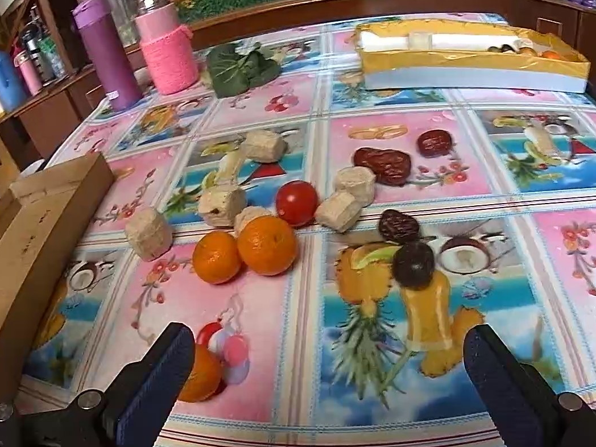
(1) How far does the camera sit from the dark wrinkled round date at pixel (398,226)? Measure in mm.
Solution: 208
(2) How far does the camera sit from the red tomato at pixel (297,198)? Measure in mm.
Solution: 225
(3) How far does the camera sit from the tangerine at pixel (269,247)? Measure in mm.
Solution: 197
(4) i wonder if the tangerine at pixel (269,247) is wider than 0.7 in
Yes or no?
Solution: Yes.
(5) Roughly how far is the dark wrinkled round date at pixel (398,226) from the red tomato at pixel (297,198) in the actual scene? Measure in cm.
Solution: 6.7
